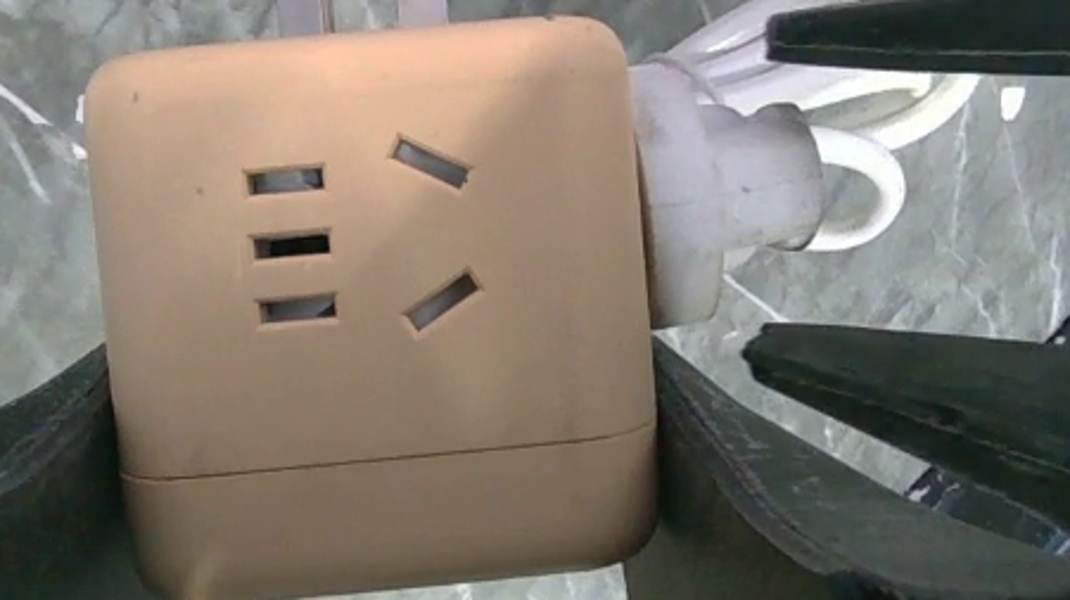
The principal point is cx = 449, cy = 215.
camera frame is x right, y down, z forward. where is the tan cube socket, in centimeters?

(-0.8, -0.2, 10.0)

